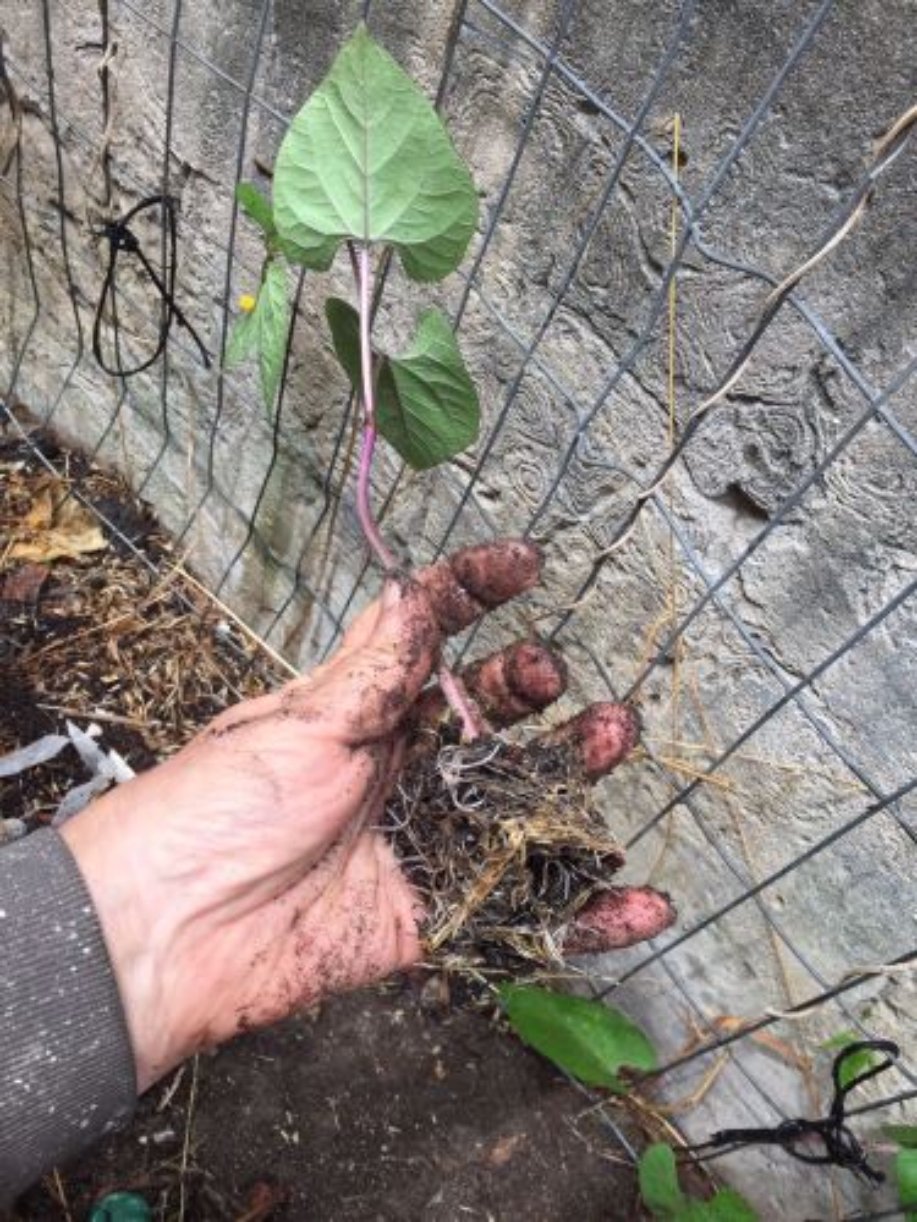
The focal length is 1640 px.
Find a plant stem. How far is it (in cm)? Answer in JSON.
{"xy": [363, 492], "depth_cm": 39.6}
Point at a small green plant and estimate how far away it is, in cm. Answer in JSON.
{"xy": [377, 216], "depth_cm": 37.4}
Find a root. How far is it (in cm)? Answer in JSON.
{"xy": [500, 849], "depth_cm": 39.1}
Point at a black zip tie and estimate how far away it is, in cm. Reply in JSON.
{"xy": [815, 1127], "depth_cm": 45.3}
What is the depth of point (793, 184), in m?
0.369
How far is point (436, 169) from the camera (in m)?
0.366
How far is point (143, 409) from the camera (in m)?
0.582
